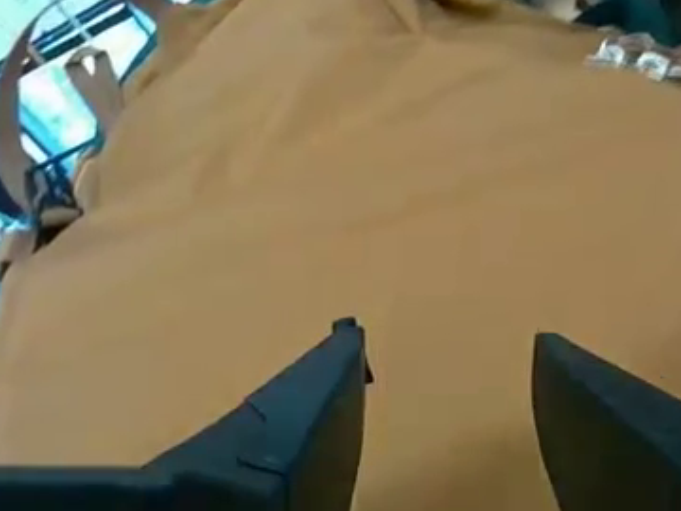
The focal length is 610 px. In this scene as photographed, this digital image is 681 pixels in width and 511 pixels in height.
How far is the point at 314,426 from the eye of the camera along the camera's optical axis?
0.068 m

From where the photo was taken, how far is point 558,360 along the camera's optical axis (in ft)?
0.286

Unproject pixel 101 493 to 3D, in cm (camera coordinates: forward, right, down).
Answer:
(3.6, -1.3, 1.3)

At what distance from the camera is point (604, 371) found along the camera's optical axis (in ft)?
0.272

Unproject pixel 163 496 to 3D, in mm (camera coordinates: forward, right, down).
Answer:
(36, -10, 14)

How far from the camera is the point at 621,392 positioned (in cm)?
7.5

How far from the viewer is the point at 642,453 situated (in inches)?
2.53

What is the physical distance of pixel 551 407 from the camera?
90mm

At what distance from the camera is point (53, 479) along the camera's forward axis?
0.118 ft

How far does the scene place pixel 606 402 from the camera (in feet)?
0.239

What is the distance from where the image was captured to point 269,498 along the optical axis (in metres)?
0.053
